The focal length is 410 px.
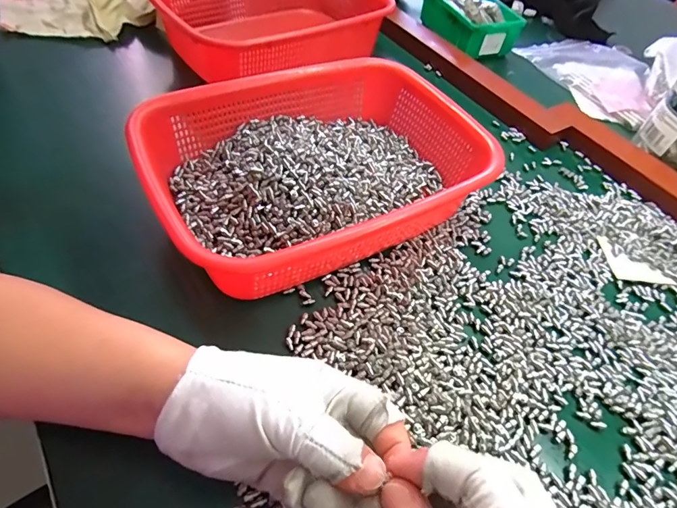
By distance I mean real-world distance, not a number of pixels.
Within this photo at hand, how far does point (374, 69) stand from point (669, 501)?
0.42m

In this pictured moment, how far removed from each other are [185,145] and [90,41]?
11.03 inches

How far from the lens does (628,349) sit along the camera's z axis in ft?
1.06

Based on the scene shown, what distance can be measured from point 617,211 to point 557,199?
5.8cm

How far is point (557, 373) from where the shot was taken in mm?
306

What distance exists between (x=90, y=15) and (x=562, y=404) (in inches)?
27.75

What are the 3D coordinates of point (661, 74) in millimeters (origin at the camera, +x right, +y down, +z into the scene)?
(446, -248, 559)

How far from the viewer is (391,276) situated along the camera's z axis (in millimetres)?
343

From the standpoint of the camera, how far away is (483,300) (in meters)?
0.34

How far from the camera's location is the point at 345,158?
385mm

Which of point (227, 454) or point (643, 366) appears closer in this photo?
point (227, 454)

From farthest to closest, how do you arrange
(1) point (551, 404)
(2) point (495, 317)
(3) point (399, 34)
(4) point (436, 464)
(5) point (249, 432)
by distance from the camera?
1. (3) point (399, 34)
2. (2) point (495, 317)
3. (1) point (551, 404)
4. (5) point (249, 432)
5. (4) point (436, 464)

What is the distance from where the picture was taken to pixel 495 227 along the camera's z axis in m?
0.40

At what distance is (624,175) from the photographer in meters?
0.46

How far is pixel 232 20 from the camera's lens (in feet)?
2.00

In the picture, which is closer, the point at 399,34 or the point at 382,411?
the point at 382,411

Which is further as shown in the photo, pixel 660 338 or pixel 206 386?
pixel 660 338

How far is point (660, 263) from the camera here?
1.249 ft

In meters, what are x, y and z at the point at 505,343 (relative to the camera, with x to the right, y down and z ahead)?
(0.130, 0.070, 0.317)

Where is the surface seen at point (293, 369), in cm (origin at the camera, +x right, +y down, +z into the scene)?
(-2.4, 6.1, 21.2)

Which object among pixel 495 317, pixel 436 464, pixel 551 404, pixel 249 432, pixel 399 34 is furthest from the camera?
pixel 399 34

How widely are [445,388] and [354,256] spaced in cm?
12.3

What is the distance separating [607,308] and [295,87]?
0.35 m
